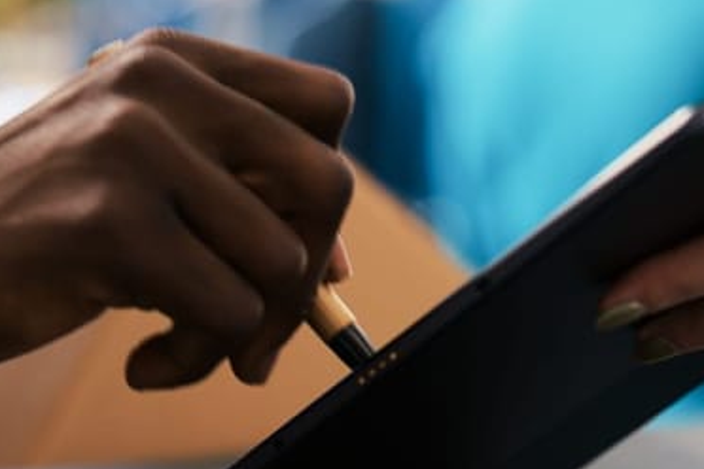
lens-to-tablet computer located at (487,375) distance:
0.67 m
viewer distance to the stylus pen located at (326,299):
0.71 m
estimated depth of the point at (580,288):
0.66 m
